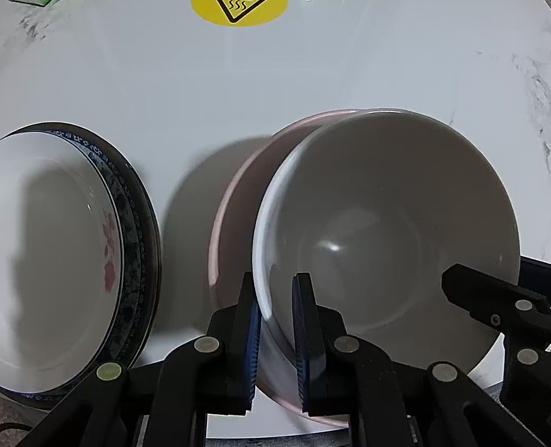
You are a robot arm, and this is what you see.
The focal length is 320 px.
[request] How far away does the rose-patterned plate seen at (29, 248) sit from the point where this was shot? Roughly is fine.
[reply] 178 mm
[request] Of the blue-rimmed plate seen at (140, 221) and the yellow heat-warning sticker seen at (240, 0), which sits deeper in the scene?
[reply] the yellow heat-warning sticker
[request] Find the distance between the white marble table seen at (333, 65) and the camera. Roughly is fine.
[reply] 250 mm
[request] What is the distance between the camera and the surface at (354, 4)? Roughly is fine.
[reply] 276 mm
